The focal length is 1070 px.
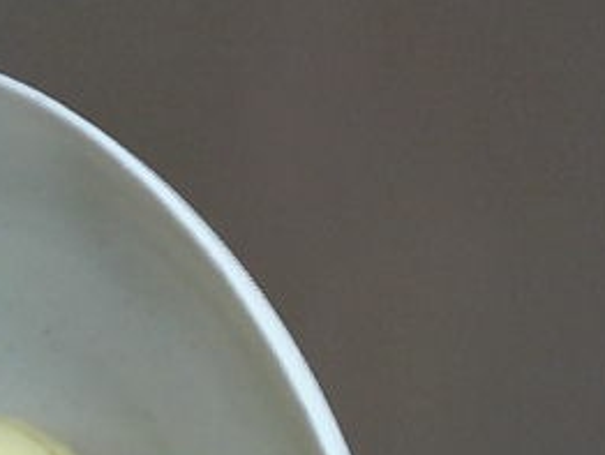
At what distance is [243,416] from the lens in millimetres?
184

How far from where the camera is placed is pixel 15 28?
0.37 m

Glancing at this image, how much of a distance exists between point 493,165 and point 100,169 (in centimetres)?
16.1

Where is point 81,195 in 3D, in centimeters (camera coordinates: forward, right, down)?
(19.0, -3.9, -0.6)

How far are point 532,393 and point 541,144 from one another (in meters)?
0.07

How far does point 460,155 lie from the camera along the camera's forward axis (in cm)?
32.1

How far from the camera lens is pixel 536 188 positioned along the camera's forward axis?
31.4 cm

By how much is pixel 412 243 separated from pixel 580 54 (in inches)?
2.98

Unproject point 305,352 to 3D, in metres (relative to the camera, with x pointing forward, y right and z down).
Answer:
(0.342, 0.001, 0.039)

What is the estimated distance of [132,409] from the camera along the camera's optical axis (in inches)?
7.55

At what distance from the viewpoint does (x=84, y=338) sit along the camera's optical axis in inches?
7.65

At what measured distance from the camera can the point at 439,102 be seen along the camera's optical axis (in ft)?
1.06

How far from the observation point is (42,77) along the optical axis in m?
0.37

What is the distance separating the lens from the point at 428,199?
0.33 meters

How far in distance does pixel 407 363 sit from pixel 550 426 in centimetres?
4.6

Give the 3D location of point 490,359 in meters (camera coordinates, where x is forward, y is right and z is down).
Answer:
(0.321, 0.056, 0.039)
